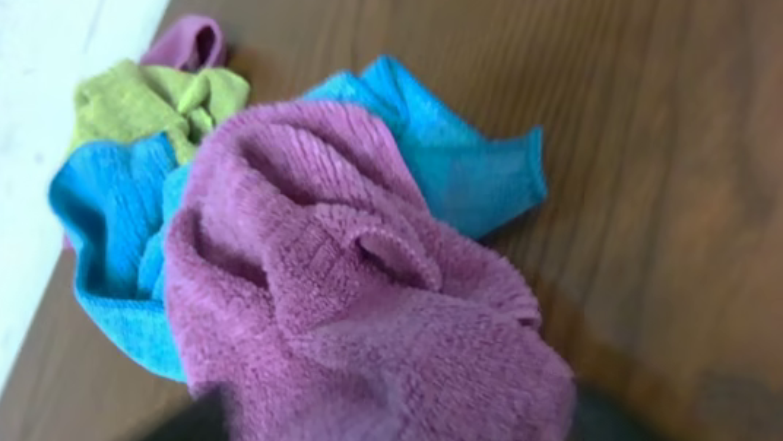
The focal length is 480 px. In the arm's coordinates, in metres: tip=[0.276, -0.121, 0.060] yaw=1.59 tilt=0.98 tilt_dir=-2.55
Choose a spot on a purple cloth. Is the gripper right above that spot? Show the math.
Purple cloth: at (187, 50)
Going straight down, the gripper lands at: (428, 418)
Error right in the image ≈ -0.212 m
Error up in the image ≈ 0.235 m
Image right, in the arm's axes = (cos(yaw), sin(yaw)) = (cos(1.59), sin(1.59)) = (-0.019, 1.000)
Image up, in the arm's axes = (-sin(yaw), cos(yaw)) = (-1.000, -0.019)
Move = error right × image right + error up × image up = -0.212 × (-0.019, 1.000) + 0.235 × (-1.000, -0.019) = (-0.231, -0.216) m
New position = tip + move = (0.276, -0.121) + (-0.231, -0.216) = (0.045, -0.337) m
Distance to move = √((-0.231)² + (-0.216)²) = 0.316 m
Lined up (within 0.02 m)? 0.316 ≥ 0.02, so no
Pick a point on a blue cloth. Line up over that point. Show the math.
Blue cloth: at (120, 181)
Going straight down, the gripper lands at: (428, 418)
Error right in the image ≈ -0.202 m
Error up in the image ≈ 0.121 m
Image right, in the arm's axes = (cos(yaw), sin(yaw)) = (cos(1.59), sin(1.59)) = (-0.019, 1.000)
Image up, in the arm's axes = (-sin(yaw), cos(yaw)) = (-1.000, -0.019)
Move = error right × image right + error up × image up = -0.202 × (-0.019, 1.000) + 0.121 × (-1.000, -0.019) = (-0.117, -0.204) m
New position = tip + move = (0.276, -0.121) + (-0.117, -0.204) = (0.159, -0.325) m
Distance to move = √((-0.117)² + (-0.204)²) = 0.235 m
Lined up before moving (within 0.02 m)? 0.235 ≥ 0.02, so no
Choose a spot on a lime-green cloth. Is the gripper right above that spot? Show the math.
Lime-green cloth: at (139, 101)
Going straight down, the gripper lands at: (428, 418)
Error right in the image ≈ -0.221 m
Error up in the image ≈ 0.187 m
Image right, in the arm's axes = (cos(yaw), sin(yaw)) = (cos(1.59), sin(1.59)) = (-0.019, 1.000)
Image up, in the arm's axes = (-sin(yaw), cos(yaw)) = (-1.000, -0.019)
Move = error right × image right + error up × image up = -0.221 × (-0.019, 1.000) + 0.187 × (-1.000, -0.019) = (-0.183, -0.225) m
New position = tip + move = (0.276, -0.121) + (-0.183, -0.225) = (0.093, -0.346) m
Distance to move = √((-0.183)² + (-0.225)²) = 0.290 m
Lined up (within 0.02 m)? 0.290 ≥ 0.02, so no
